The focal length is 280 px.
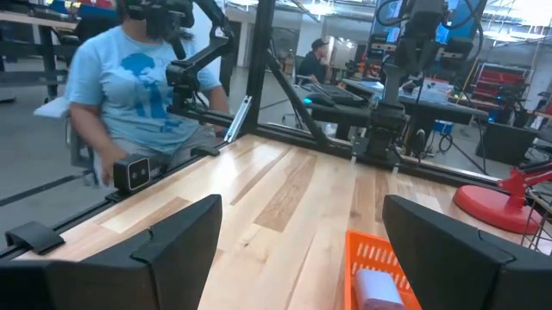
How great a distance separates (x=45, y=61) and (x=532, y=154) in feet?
19.672

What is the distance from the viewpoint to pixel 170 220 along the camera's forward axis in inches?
3.19

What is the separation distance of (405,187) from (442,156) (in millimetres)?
3671

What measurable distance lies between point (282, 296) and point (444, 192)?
52.0cm

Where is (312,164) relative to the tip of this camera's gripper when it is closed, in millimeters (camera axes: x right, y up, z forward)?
(76, 0, 560)

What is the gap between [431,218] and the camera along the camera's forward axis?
0.271 feet

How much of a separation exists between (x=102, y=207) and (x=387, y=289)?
14.78 inches

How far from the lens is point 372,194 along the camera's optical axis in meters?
0.568

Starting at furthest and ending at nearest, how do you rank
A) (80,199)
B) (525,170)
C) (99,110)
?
(80,199) > (99,110) > (525,170)

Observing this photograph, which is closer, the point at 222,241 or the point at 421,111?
the point at 222,241

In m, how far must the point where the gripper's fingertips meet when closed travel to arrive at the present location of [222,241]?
0.279

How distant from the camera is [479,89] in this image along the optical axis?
13.442 ft

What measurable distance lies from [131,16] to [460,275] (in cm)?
82.9

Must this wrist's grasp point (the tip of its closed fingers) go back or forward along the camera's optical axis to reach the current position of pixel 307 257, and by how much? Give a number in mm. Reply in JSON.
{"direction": "forward", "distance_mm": 249}

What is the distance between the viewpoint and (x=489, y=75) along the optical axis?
13.111ft

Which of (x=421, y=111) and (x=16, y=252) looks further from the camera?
(x=421, y=111)

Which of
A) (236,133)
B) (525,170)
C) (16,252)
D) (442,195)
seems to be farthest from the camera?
(236,133)

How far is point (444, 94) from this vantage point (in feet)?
3.936

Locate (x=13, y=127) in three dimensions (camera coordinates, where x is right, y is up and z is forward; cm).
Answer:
(-218.9, 25.0, 230.7)

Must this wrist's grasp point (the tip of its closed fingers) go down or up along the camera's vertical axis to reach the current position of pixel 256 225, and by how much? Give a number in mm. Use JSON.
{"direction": "down", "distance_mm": 81}

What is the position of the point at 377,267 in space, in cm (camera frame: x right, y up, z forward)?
(11.4, -12.5, 31.5)

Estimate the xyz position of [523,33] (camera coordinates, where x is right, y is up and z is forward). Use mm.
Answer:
(3054, 1529, 3420)

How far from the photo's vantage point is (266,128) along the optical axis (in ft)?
2.726

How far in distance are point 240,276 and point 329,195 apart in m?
0.269

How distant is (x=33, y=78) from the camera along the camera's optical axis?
249.3 centimetres

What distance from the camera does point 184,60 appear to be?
83.8cm

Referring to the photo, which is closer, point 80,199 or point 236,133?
point 236,133
